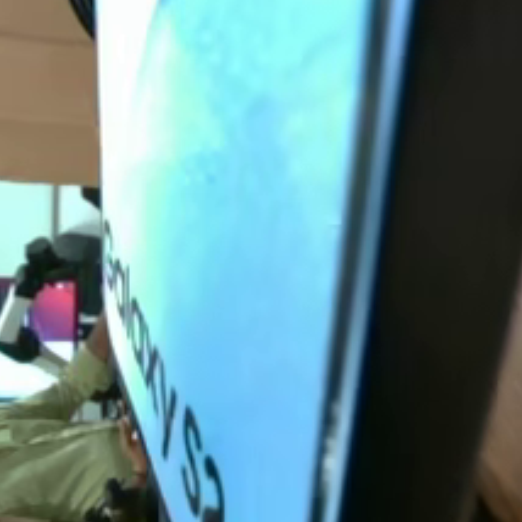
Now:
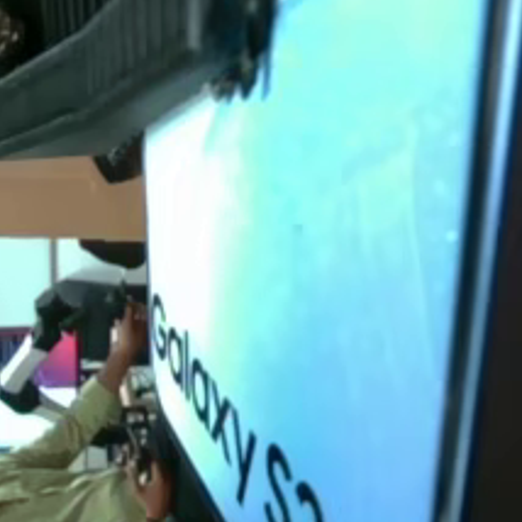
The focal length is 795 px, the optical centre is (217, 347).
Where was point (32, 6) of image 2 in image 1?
moved
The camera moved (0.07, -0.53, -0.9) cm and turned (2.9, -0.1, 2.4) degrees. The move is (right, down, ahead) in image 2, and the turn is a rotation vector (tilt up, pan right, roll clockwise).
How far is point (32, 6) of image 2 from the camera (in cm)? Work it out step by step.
Match in image 1: it moved, so can't triangulate
Depth by eye ≈ 10.5 cm
